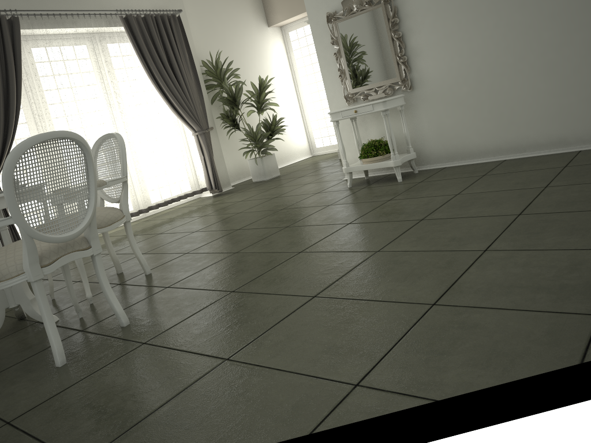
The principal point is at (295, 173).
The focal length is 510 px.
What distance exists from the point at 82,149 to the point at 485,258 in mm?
2030

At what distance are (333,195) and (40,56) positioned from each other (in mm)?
3661

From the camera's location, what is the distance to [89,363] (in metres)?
2.31

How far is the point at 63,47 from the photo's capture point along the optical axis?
5942mm

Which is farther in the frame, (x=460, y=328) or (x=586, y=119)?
(x=586, y=119)

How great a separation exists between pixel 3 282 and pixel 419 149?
398 centimetres

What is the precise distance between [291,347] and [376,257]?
3.20 ft

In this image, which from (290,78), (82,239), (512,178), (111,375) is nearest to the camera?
(111,375)

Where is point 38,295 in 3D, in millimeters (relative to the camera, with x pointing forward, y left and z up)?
(2353, 1187, -562)

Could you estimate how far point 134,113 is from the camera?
662 cm

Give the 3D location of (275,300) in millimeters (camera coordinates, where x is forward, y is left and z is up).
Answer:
(2528, 99, -630)

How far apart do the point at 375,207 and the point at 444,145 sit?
145 centimetres

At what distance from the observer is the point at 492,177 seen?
410cm

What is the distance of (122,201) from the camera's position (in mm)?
3620

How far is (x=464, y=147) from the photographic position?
4945mm

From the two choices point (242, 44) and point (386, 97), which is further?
point (242, 44)

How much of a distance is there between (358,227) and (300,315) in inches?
54.2

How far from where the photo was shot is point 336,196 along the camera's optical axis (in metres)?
4.91

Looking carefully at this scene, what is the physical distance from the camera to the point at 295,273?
2.88m

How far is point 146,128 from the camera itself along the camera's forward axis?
6642 millimetres

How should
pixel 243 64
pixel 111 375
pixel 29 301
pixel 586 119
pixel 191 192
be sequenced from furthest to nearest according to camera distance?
pixel 243 64, pixel 191 192, pixel 586 119, pixel 29 301, pixel 111 375

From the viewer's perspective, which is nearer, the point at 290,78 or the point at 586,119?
the point at 586,119

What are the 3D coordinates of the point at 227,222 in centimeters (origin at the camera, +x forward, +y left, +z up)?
(500, 67, -48)
